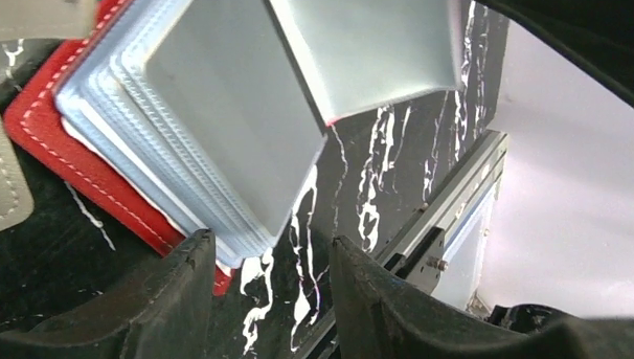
The range offset of the point at x=299, y=37 beyond the point at x=188, y=161 is 3.8 cm.
Of the point at x=463, y=175 and the point at x=331, y=150, the one farther from the camera is the point at x=463, y=175.
The range from the camera to the point at x=422, y=86 is 18.3 cm.
Of the point at x=334, y=94 and the point at x=221, y=76, the camera is farther from the point at x=334, y=94.
The segment joining the point at x=334, y=94 and the point at x=221, y=76 has a length of 6.9 cm.
